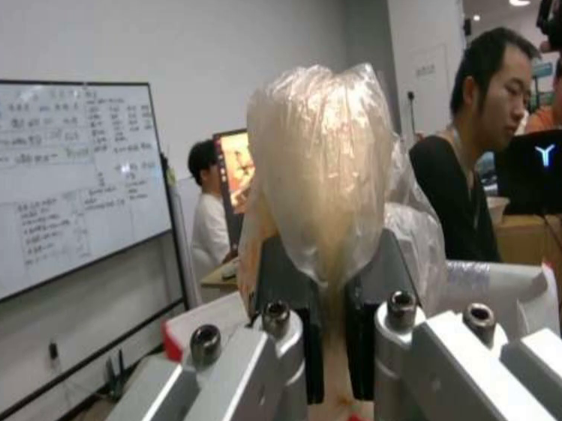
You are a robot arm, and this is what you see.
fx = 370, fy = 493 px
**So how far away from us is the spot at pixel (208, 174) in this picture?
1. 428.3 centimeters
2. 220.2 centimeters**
2

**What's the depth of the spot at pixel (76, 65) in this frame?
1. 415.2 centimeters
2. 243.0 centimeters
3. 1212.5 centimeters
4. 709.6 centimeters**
2

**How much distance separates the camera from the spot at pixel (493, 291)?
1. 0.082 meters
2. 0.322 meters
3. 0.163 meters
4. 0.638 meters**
2

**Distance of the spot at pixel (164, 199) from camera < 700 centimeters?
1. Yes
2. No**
1

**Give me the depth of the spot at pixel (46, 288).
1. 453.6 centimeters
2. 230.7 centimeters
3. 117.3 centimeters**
2

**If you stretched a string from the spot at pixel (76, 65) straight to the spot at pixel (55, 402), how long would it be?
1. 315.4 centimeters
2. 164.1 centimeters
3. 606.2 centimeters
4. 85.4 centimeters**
2

